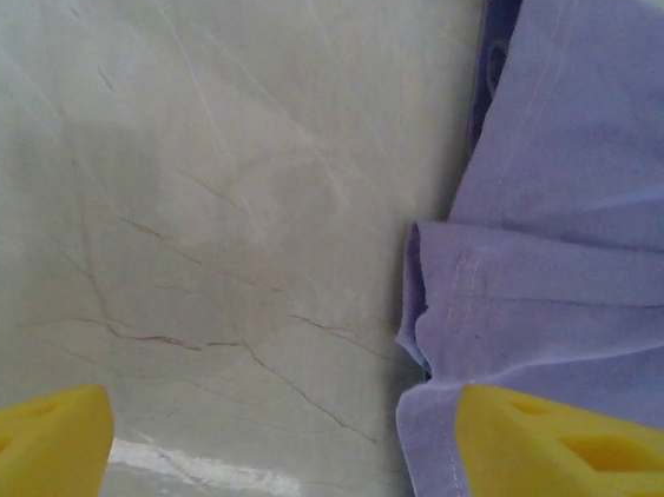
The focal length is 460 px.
Please report the left/right offset of the t-shirt located at (570, 245) from the gripper. (Unit: centimetres) -> 9.8 centimetres to the right
How far must the jaws travel forward to reach the level of the t-shirt located at (570, 245) in centimetres? -> about 7.0 centimetres
